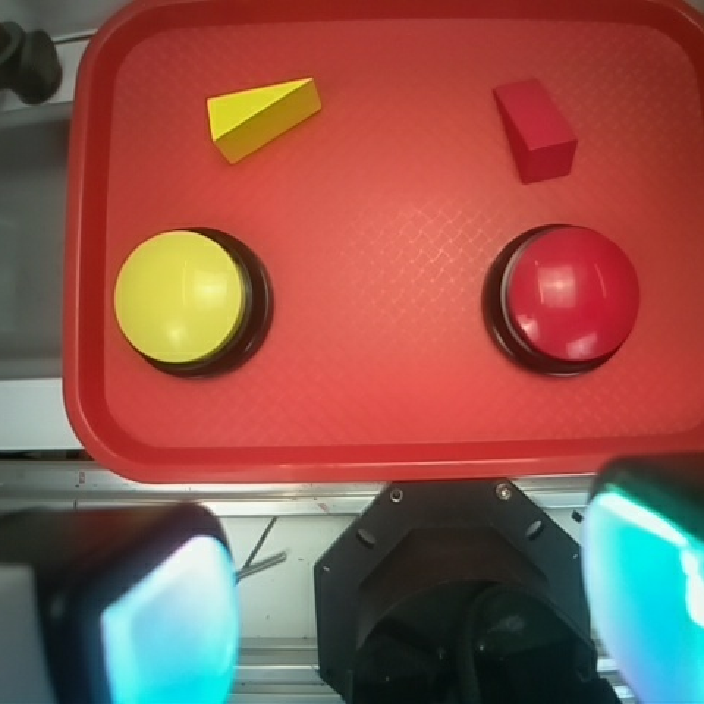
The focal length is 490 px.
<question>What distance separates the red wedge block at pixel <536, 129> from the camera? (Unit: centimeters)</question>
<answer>26.9 cm</answer>
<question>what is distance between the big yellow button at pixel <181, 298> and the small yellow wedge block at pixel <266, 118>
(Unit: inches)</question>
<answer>4.5 in</answer>
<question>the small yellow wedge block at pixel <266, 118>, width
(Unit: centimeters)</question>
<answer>3.0 cm</answer>
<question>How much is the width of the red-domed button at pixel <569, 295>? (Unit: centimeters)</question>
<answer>7.6 cm</answer>
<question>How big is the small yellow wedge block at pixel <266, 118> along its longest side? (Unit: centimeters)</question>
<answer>6.6 cm</answer>
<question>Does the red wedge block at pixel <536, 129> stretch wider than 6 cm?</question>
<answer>No</answer>
